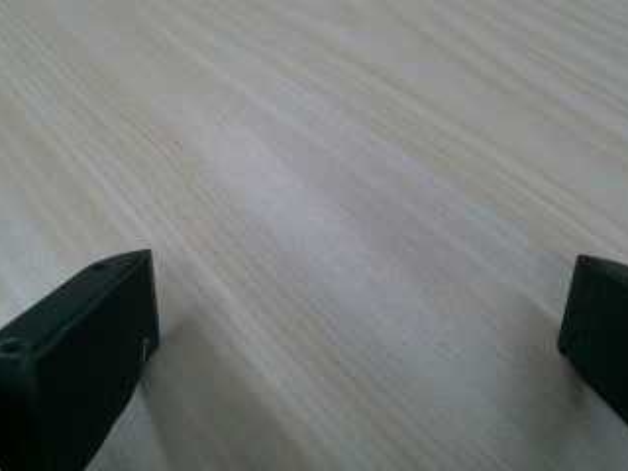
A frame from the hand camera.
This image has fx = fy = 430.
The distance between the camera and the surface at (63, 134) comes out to 0.13 metres.
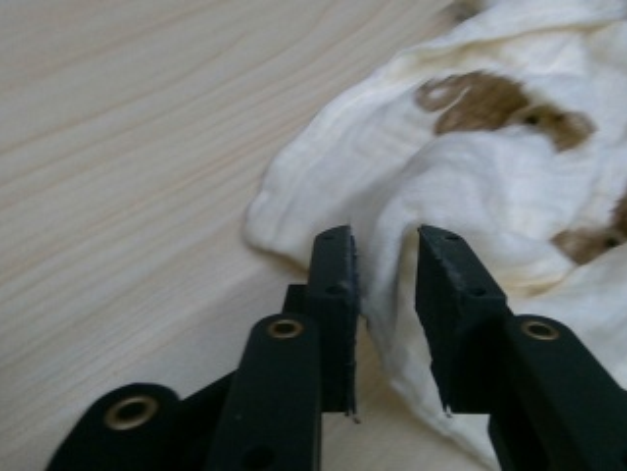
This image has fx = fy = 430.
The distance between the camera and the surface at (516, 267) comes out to 0.14 metres.
